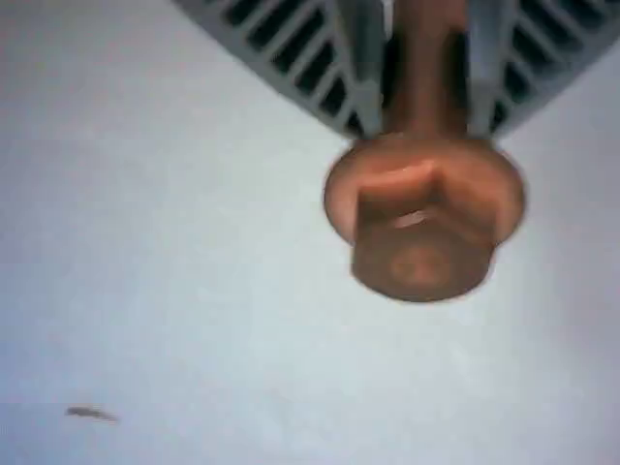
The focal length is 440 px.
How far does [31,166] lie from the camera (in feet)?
0.554

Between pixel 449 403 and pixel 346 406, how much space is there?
54 mm

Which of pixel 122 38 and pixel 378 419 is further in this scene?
pixel 378 419

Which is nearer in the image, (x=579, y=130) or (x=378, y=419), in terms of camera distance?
(x=579, y=130)

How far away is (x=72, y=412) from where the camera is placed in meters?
0.226

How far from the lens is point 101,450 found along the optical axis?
239 mm

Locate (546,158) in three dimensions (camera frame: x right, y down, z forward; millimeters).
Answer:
(97, -27, 173)

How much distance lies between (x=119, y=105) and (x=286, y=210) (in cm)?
7.3

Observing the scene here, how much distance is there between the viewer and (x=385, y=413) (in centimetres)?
23.3

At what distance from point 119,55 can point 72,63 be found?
0.056ft

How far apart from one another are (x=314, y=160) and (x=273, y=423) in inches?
5.74

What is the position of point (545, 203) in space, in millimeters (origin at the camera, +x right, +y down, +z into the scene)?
(101, -9, 182)

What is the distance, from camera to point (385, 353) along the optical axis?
215 millimetres

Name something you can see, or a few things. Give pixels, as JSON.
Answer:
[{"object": "bolt", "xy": [421, 217]}]

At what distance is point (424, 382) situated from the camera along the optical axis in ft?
0.733

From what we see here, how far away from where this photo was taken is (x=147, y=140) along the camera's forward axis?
166 millimetres

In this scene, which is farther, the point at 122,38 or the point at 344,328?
the point at 344,328

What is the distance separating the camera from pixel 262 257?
19.0cm
